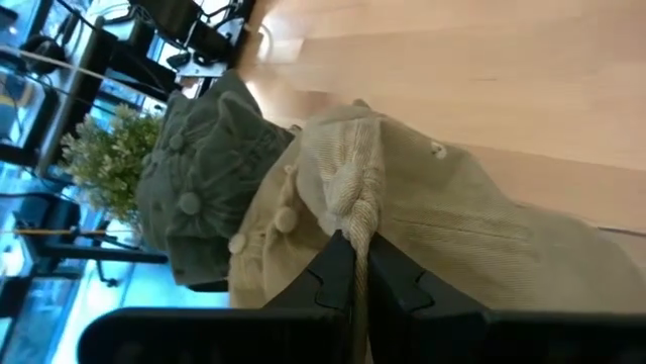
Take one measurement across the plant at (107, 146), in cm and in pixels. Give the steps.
True size ≈ 15.2 cm
Opposite edges: (93, 207), (117, 108)
Size in the image = √((117 - 93)² + (207 - 108)²) = 102 px
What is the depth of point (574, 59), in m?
0.307
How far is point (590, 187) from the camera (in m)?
0.277
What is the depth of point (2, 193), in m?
2.168
